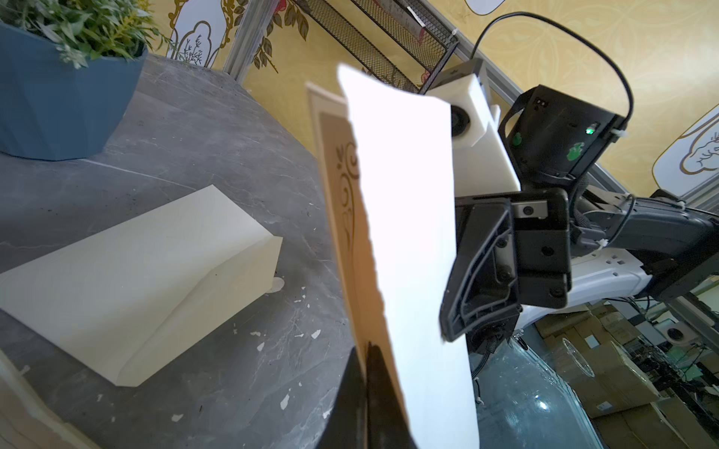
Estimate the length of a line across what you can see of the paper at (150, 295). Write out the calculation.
True size: about 13.8 cm
Edge pixels: (120, 224), (176, 356)
Size in pixels = sqrt((176 - 120)^2 + (356 - 224)^2) = 143 px
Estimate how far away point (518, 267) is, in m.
0.16
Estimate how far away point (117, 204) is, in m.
0.26
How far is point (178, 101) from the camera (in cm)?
44.8
